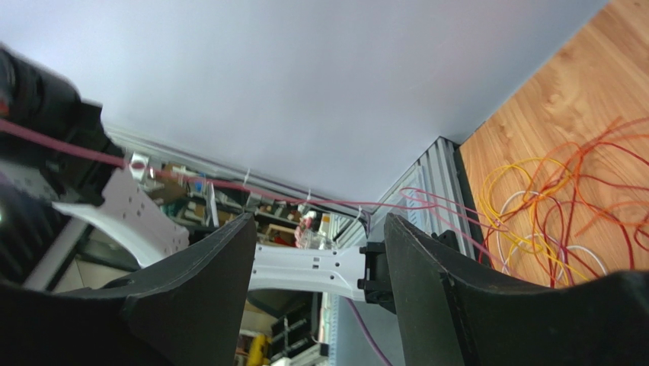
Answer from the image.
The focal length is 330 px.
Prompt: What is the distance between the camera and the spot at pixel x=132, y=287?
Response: Approximately 67mm.

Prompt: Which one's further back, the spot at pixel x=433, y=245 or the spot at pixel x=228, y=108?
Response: The spot at pixel x=228, y=108.

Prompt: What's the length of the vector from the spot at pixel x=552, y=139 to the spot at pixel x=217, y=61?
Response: Approximately 531mm.

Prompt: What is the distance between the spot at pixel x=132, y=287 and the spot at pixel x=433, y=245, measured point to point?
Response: Approximately 80mm.

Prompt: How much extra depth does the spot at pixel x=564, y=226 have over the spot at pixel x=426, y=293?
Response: Approximately 271mm.

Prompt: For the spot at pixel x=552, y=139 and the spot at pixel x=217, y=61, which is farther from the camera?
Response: The spot at pixel x=217, y=61.

